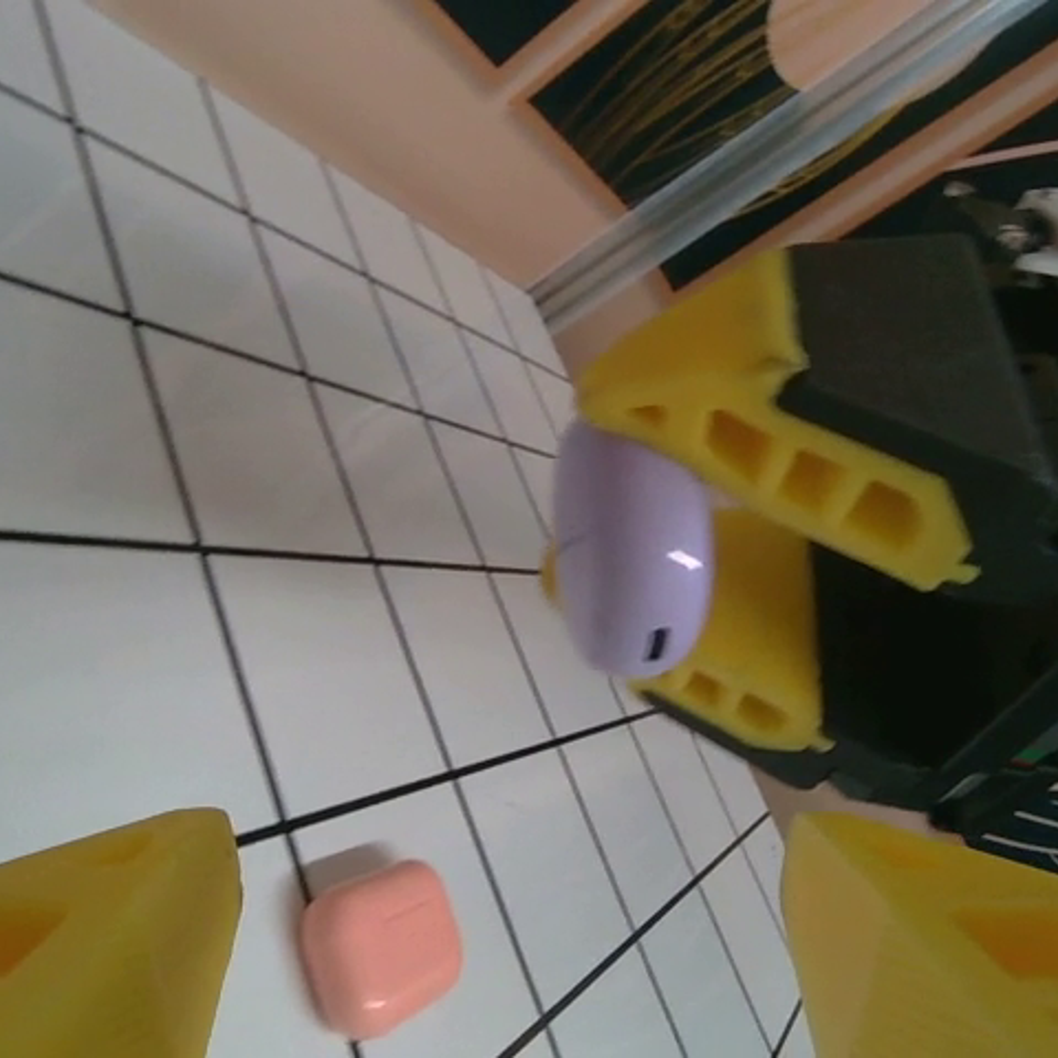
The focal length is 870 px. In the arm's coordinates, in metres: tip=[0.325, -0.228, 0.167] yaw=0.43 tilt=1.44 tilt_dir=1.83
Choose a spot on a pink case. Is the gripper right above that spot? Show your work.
Pink case: at (380, 944)
Spot straight below the gripper: left of the picture
Offset right in the picture ≈ 0.114 m
Offset up in the picture ≈ 0.076 m
Picture right, in the arm's axes = (cos(yaw), sin(yaw)) = (cos(0.43), sin(0.43)) = (0.909, 0.417)
Picture up, in the arm's axes = (-sin(yaw), cos(yaw)) = (-0.417, 0.909)
Move = offset right * picture right + offset up * picture up = 0.114 * (0.909, 0.417) + 0.076 * (-0.417, 0.909) = (0.072, 0.117) m
Goal = tip + move = (0.325, -0.228) + (0.072, 0.117) = (0.397, -0.111) m
Length of the move = sqrt(0.072^2 + 0.117^2) = 0.137 m
Lined up (within 0.02 m)? 0.137 >= 0.02, so no
